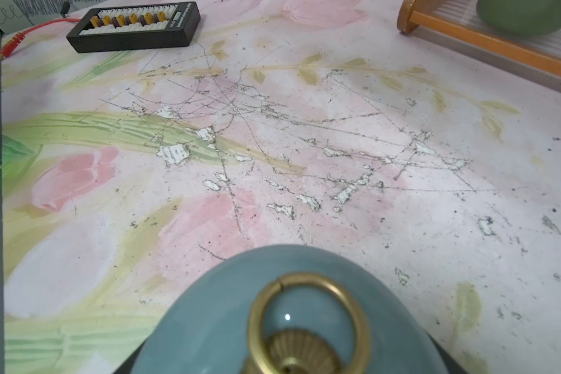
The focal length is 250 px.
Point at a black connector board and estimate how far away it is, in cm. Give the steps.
Location: (130, 35)
Endpoints: (69, 31), (198, 23)
Span in the image = √((198 - 69)² + (31 - 23)²) = 129 px
Physical span ≈ 15.0 cm
Distance from the camera = focal length · physical span / span in the image = 250 · 15.0 / 129 = 29.1 cm
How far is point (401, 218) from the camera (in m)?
0.164
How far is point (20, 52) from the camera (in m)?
0.320
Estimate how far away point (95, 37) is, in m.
0.293
